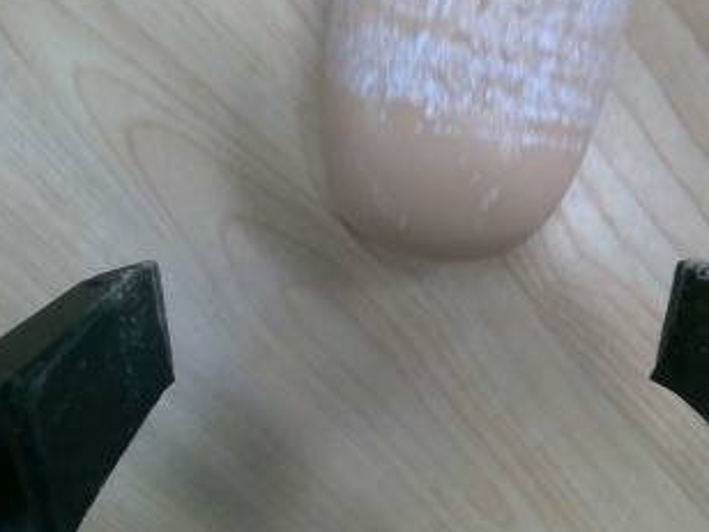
Prompt: Of pixel [180, 279] and pixel [420, 90], which has the smaller depth?
Response: Pixel [420, 90] is in front.

Prompt: Of pixel [86, 47] and pixel [180, 392], which has the smaller depth?
Response: Pixel [86, 47] is in front.

Prompt: In this picture, how far from the camera is pixel [270, 413]?
Response: I'd estimate 0.141 meters.

Prompt: At what distance from the camera does pixel [707, 86] appear?
Response: 0.116 meters.

Prompt: Estimate the distance between the camera and pixel [37, 291].
Response: 0.131 meters.

Prompt: How far off is pixel [270, 413] from pixel [37, 291]?
Response: approx 0.067 meters

Prompt: what is distance between pixel [180, 279] and pixel [180, 392]
Response: Just about 0.032 meters.

